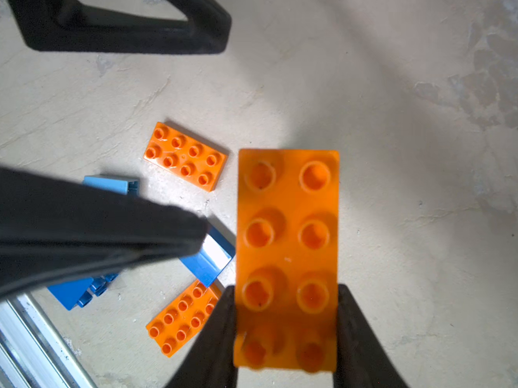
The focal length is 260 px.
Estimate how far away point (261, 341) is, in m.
0.079
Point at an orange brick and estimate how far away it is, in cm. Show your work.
Location: (287, 181)
Endpoints: (236, 259), (337, 261)
Size in the image = √((337 − 236)² + (261 − 259)²) = 101 px
Physical size ≈ 3.2 cm
Distance from the camera = focal length × physical size / size in the image = 260 × 3.2 / 101 = 8.2 cm
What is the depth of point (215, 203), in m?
0.226
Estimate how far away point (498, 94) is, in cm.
21.1
